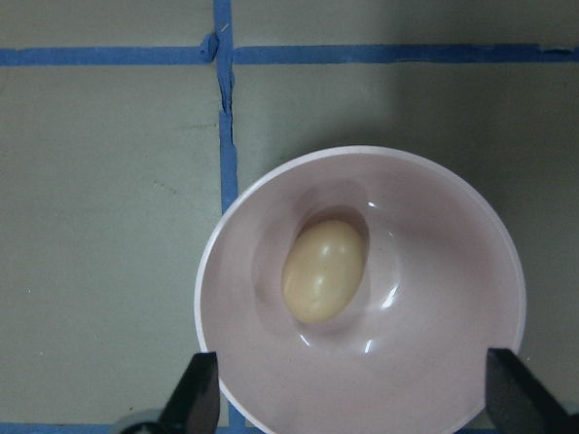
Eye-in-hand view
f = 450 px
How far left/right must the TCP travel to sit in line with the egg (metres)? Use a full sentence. The lateral offset of the egg from the gripper fingertips is 0.007 m to the left.
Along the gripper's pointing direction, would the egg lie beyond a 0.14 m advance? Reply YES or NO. NO.
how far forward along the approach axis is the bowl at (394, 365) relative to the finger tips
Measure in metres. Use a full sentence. Depth-wise, along the approach, the bowl lies in front of the fingers by 0.089 m.
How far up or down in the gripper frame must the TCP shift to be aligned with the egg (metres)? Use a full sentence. The up/down move of the end effector in its own frame that lines it up with the egg is 0.016 m up.
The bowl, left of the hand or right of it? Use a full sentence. To grasp the bowl, the jaws have to slide right.
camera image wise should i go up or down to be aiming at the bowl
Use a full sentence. In the camera picture, the jaws need to travel toward the bowl by going down.
